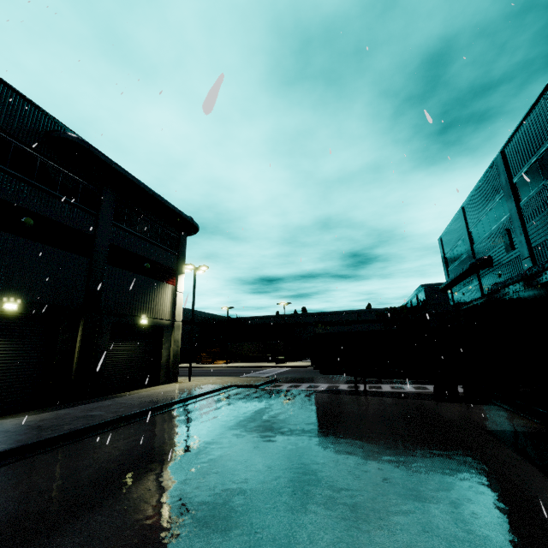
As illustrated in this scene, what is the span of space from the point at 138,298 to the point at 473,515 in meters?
20.0

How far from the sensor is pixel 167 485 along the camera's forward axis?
5.79 metres

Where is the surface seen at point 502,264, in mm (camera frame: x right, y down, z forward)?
(16825, -726, 20203)

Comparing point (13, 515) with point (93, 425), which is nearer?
point (13, 515)

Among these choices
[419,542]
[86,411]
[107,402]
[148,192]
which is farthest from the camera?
[148,192]

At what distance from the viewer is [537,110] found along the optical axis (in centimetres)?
1495

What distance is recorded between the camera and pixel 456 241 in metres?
28.5

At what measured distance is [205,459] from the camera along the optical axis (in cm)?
715

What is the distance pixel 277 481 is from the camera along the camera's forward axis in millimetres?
5852

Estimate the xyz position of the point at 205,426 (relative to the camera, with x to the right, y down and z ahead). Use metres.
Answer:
(-2.56, 5.68, 10.19)

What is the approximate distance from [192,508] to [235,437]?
161 inches

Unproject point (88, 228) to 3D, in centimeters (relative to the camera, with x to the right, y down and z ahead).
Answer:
(-1113, -275, 1645)

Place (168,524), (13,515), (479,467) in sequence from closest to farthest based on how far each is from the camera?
(168,524) → (13,515) → (479,467)

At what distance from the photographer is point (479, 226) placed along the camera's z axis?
23.3 metres

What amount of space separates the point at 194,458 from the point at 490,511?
6.36 m

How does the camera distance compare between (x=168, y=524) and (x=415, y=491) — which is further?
(x=415, y=491)

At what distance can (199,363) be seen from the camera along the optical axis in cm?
5394

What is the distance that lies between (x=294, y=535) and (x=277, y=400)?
442 inches

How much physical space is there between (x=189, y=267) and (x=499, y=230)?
81.0ft

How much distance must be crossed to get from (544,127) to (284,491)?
2076cm

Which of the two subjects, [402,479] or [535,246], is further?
[535,246]

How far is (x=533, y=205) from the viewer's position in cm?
1612

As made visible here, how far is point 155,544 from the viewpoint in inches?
159
